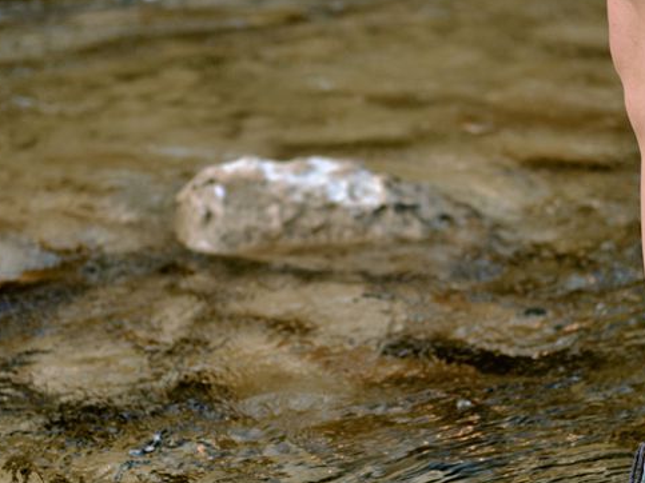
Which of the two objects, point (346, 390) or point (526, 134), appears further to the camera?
point (526, 134)

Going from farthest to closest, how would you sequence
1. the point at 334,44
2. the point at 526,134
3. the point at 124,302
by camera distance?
the point at 334,44
the point at 526,134
the point at 124,302

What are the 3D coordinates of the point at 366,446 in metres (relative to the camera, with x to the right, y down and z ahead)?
(0.07, 0.34, 2.16)

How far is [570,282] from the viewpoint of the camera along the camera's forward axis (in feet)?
9.15

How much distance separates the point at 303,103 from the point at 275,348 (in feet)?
4.88

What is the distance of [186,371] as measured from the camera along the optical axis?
246cm

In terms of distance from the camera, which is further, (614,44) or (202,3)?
(202,3)

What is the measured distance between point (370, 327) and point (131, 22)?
2509 mm

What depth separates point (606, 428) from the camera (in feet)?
7.03

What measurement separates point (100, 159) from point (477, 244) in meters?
1.09

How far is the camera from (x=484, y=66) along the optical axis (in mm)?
4148

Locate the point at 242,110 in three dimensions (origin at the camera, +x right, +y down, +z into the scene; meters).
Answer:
(-0.23, -0.38, 3.86)

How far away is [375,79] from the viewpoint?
4.08 metres

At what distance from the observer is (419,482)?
2.03 metres

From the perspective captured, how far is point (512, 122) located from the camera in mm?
3681

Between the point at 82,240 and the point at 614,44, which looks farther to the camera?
the point at 82,240

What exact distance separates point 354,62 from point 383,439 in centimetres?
225

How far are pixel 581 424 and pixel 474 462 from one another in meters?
0.22

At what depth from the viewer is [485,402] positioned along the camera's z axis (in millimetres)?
2287

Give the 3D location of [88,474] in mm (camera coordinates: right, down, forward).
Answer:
(-375, 374, 2108)

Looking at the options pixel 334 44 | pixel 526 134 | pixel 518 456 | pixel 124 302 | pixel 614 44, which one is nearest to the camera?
pixel 614 44

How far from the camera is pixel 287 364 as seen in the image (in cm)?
248

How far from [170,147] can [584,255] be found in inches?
48.5
